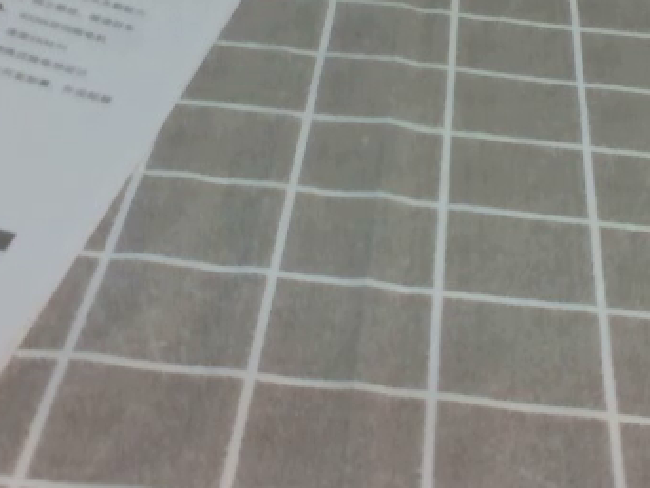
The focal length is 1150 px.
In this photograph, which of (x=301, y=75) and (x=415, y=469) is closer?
(x=415, y=469)

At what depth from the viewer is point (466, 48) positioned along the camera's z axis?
420 mm

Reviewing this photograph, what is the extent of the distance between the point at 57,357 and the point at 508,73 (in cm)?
19.4

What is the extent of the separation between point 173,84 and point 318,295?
10.7 centimetres

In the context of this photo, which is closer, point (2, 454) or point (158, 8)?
point (2, 454)

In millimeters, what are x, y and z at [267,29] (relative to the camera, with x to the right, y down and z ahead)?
(-21, -78, 419)

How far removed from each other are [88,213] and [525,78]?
0.164m

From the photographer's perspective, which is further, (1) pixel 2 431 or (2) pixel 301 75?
(2) pixel 301 75

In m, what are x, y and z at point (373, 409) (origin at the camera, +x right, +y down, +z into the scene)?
(0.012, 0.042, 0.294)

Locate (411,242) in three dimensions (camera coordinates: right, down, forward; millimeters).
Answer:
(26, -1, 341)

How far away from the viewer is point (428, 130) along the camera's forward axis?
1.253 feet

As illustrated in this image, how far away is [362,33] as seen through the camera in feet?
1.383

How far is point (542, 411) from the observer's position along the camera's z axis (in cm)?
29.8

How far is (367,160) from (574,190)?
67mm

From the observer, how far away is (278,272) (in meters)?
0.329

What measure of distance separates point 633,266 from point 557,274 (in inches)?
0.96

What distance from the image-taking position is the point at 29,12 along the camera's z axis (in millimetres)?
411

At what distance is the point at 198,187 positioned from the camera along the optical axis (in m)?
0.353

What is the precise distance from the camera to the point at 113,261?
0.327m

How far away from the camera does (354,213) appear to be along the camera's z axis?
1.145ft

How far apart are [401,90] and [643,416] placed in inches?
5.96
